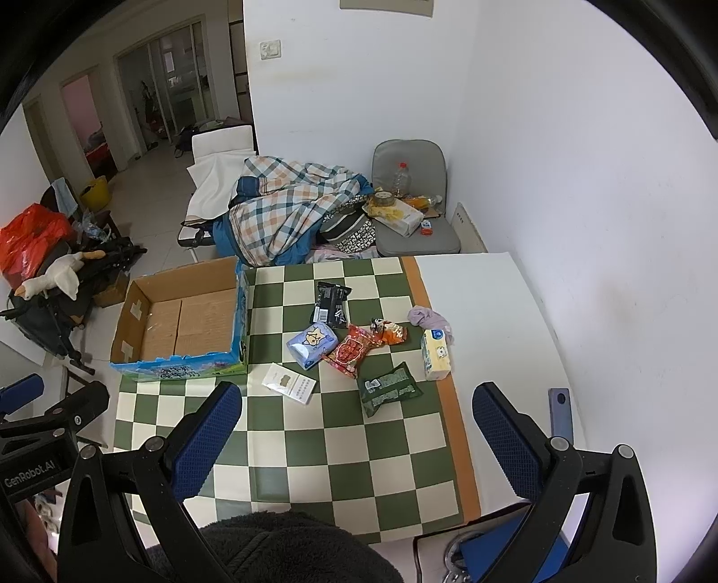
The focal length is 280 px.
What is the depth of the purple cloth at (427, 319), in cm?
68.3
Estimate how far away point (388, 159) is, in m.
1.247
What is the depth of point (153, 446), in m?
0.062
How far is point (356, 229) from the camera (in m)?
1.271
